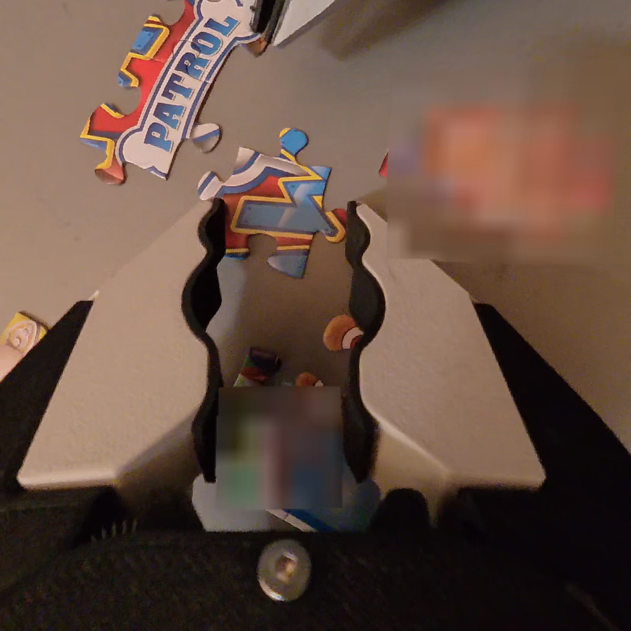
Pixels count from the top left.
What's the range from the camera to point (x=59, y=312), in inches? 5.6 inches
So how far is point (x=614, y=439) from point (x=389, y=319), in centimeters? 3.9 centimeters
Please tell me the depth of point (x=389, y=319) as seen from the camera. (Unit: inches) 3.6 inches
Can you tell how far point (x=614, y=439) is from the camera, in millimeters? 74 millimeters
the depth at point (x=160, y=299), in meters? 0.093 meters
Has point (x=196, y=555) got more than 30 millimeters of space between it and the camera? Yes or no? yes
